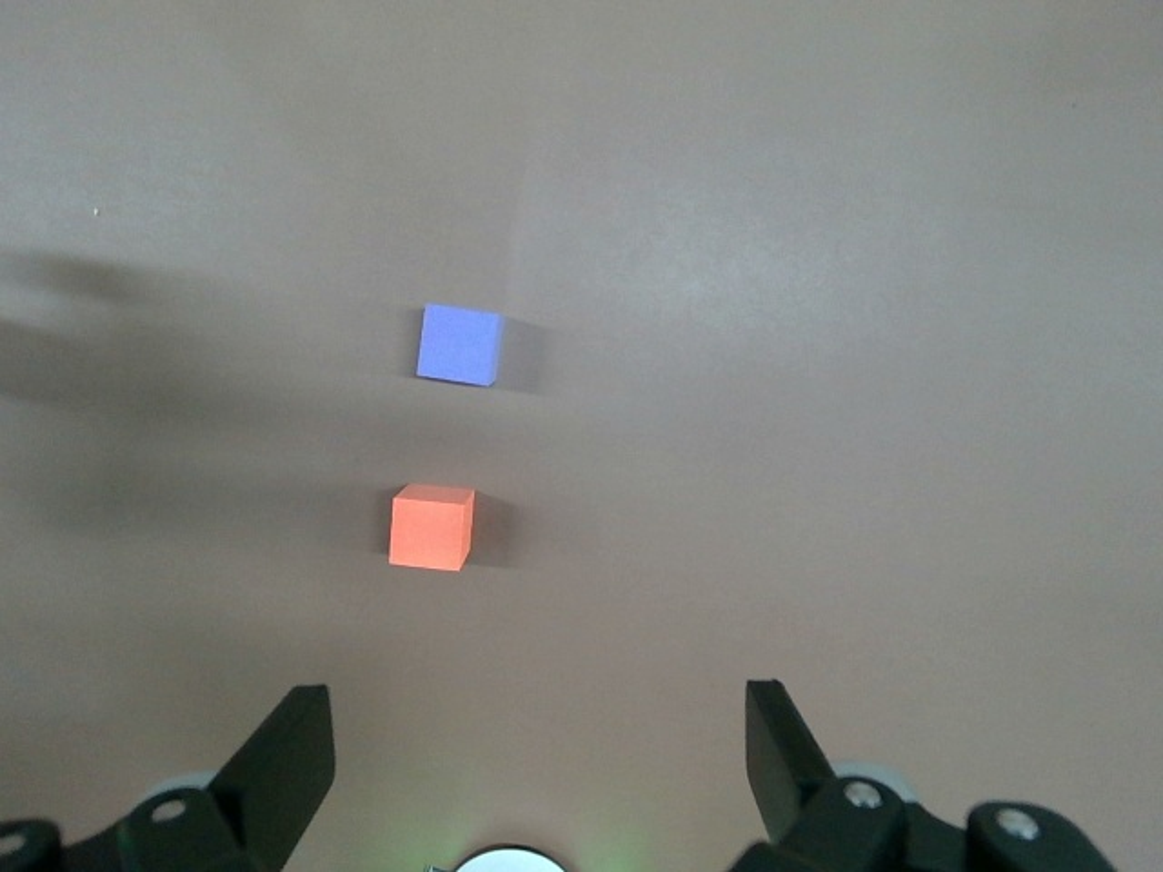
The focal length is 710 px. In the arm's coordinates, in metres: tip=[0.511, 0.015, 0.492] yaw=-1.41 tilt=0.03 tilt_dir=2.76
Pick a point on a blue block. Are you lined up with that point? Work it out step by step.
Blue block: at (458, 336)
Spot straight below the gripper: (578, 426)
Offset right in the picture ≈ -0.096 m
Offset up in the picture ≈ 0.084 m
Picture right, in the arm's axes = (cos(yaw), sin(yaw)) = (cos(-1.41), sin(-1.41)) = (0.160, -0.987)
Picture up, in the arm's axes = (-sin(yaw), cos(yaw)) = (0.987, 0.160)
Move = offset right × picture right + offset up × picture up = -0.096 × (0.160, -0.987) + 0.084 × (0.987, 0.160) = (0.068, 0.108) m
Target = tip + move = (0.511, 0.015) + (0.068, 0.108) = (0.579, 0.123) m
Distance to move = √(0.068² + 0.108²) = 0.128 m
Lined up (within 0.02 m)? 0.128 ≥ 0.02, so no
